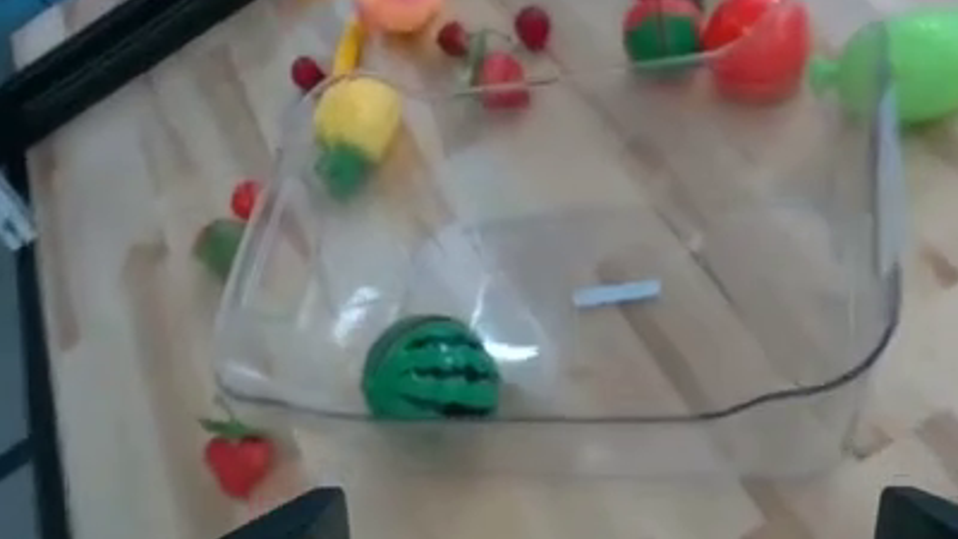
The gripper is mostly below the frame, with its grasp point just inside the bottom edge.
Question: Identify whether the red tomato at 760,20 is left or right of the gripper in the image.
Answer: Right, that's it.

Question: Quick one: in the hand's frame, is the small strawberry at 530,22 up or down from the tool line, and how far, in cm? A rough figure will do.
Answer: Go 10 cm up.

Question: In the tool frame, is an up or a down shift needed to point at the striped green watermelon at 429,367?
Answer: It's down in the gripper's frame.

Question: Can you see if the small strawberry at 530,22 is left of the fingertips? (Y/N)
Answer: Y

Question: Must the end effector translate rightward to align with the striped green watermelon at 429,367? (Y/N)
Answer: N

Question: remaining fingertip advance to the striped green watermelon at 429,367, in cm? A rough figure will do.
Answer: Close to 22 cm.

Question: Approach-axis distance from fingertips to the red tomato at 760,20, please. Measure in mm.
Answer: 326 mm from the fingertips.

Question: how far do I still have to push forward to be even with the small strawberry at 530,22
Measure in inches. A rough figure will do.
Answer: Approximately 17 in.

